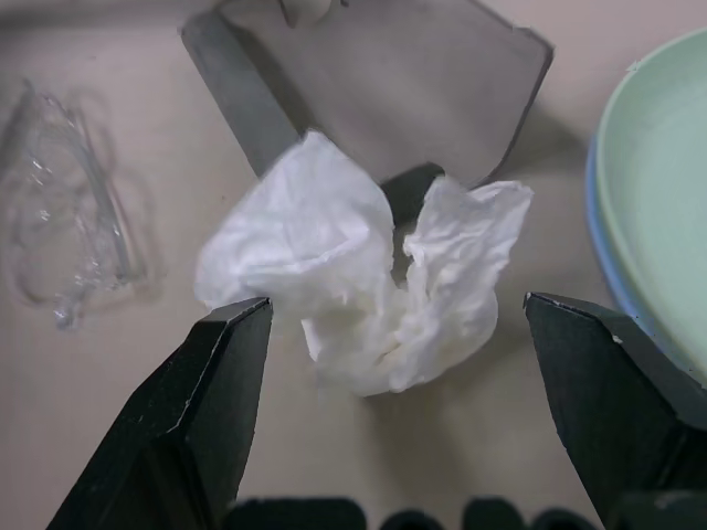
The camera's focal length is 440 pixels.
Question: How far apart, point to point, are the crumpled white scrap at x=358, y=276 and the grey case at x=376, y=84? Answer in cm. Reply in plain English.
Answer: The vector from the crumpled white scrap at x=358, y=276 to the grey case at x=376, y=84 has a length of 14.0 cm.

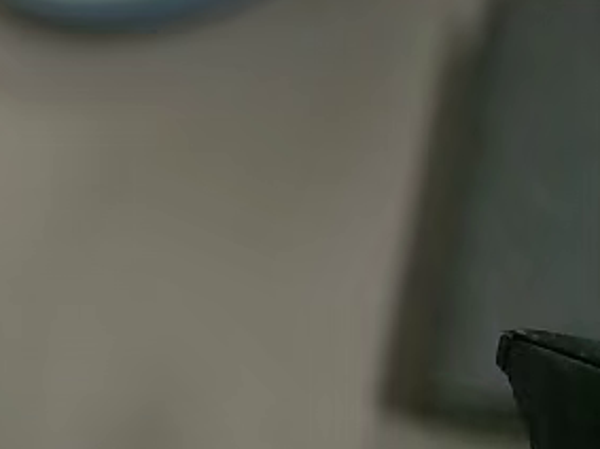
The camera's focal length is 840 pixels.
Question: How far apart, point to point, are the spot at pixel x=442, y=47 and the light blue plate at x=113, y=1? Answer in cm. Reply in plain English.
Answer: The vector from the spot at pixel x=442, y=47 to the light blue plate at x=113, y=1 has a length of 12.7 cm.

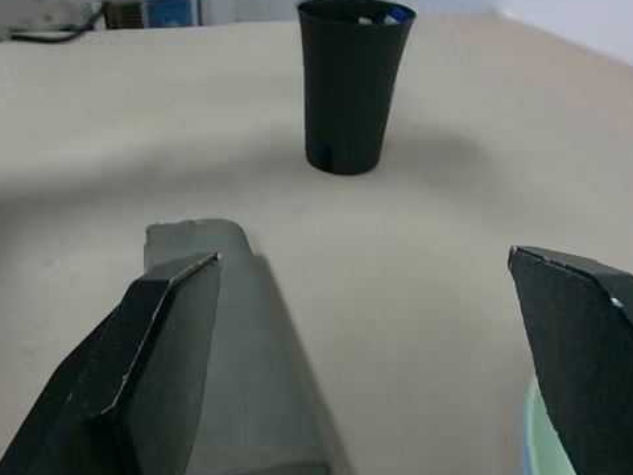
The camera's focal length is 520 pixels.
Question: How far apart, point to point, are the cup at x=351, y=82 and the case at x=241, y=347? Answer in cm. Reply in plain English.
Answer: The vector from the cup at x=351, y=82 to the case at x=241, y=347 has a length of 18.3 cm.

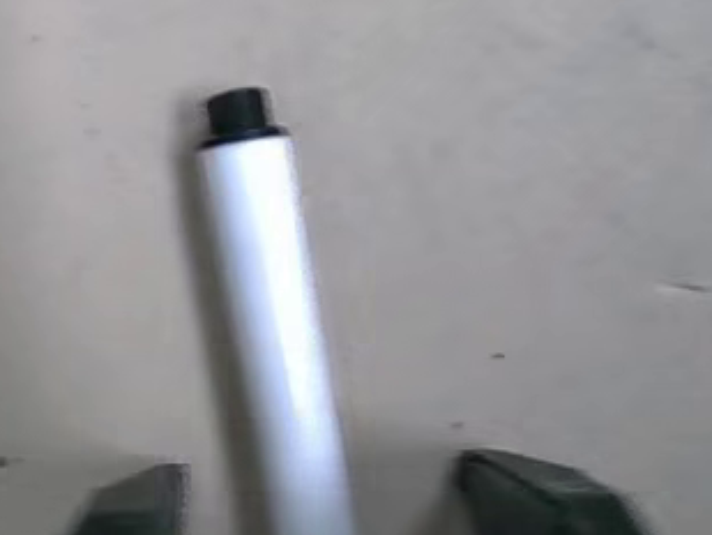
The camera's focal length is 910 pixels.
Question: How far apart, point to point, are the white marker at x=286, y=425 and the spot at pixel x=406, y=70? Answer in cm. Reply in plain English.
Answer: The vector from the white marker at x=286, y=425 to the spot at pixel x=406, y=70 has a length of 3.9 cm.

